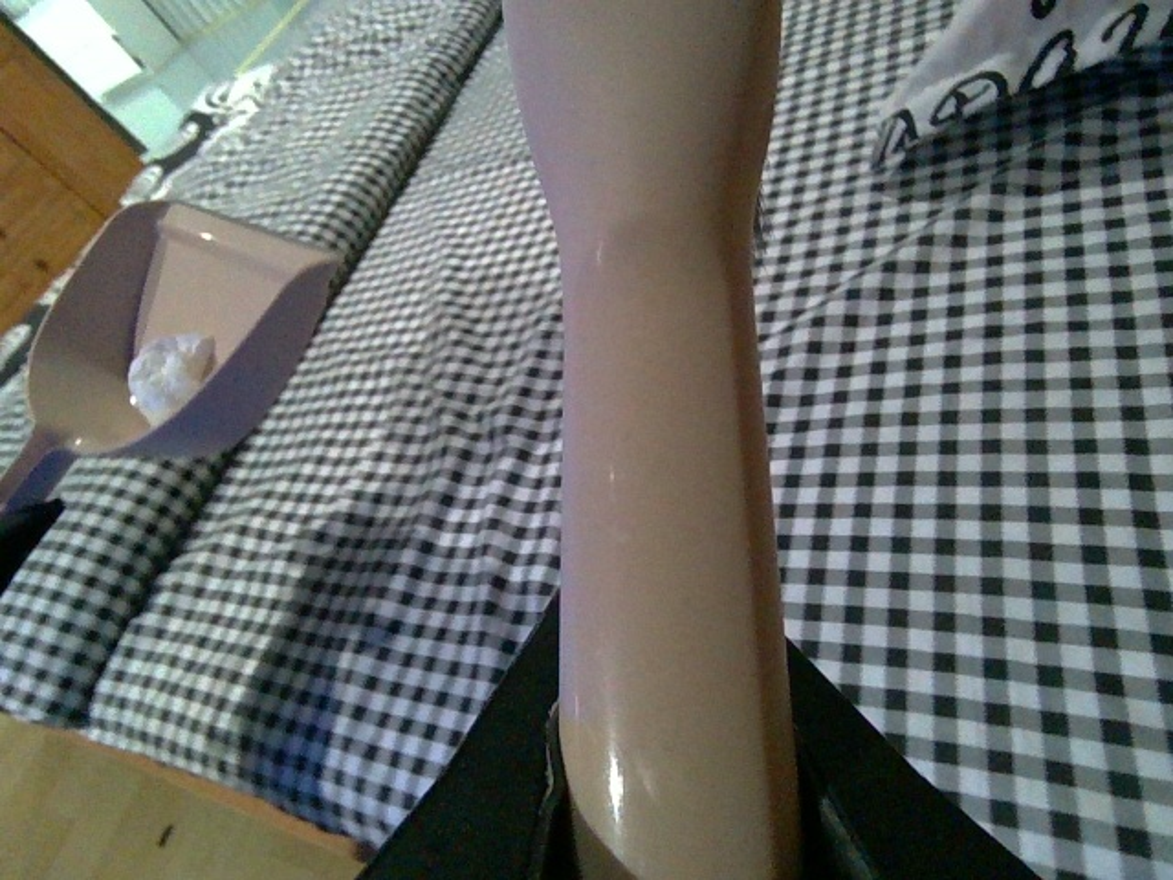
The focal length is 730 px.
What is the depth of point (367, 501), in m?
0.614
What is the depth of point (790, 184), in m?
0.605
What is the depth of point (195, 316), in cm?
48.4
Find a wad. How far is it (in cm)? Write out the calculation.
Pixel: (171, 373)
Endpoints: (134, 406), (204, 336)
Size in the image = √((204 - 134)² + (406 - 336)²) = 99 px
Physical size ≈ 6.4 cm
Distance = focal length × physical size / size in the image = 730 × 6.4 / 99 = 47.2 cm
